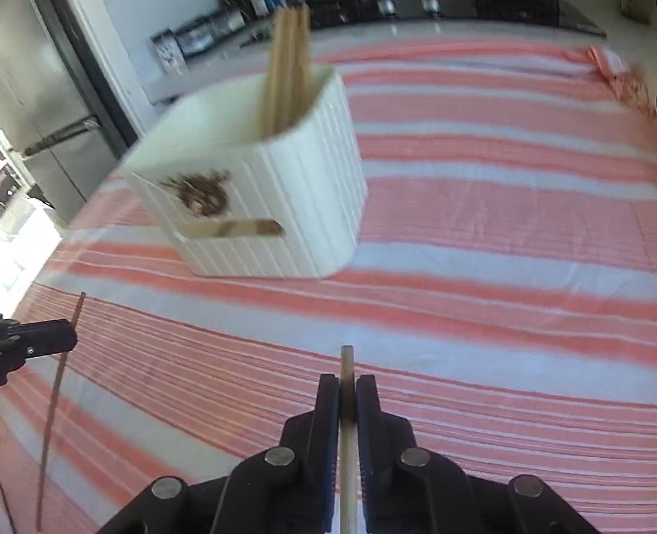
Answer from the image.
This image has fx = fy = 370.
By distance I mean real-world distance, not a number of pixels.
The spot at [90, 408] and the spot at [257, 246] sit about 21.1 cm from each other.
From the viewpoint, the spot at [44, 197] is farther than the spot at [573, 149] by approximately 107.1 cm.
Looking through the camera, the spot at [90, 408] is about 25.7 cm away.
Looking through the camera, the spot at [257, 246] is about 26.4 cm away.
